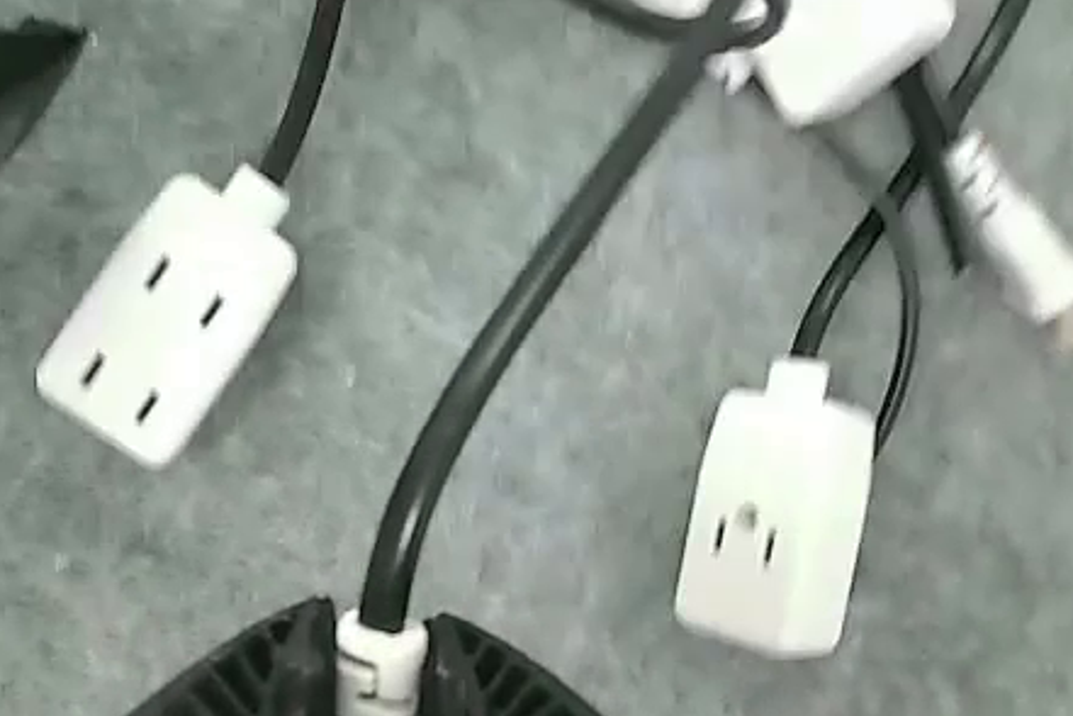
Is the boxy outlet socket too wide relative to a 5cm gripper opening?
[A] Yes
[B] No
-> B
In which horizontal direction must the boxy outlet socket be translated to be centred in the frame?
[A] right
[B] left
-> B
